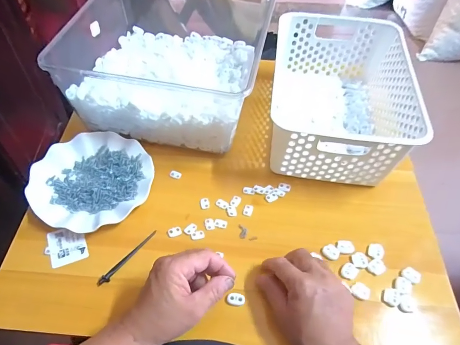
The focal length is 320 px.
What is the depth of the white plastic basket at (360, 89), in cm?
54.0
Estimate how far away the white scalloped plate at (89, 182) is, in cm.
49.8
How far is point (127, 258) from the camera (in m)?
0.440
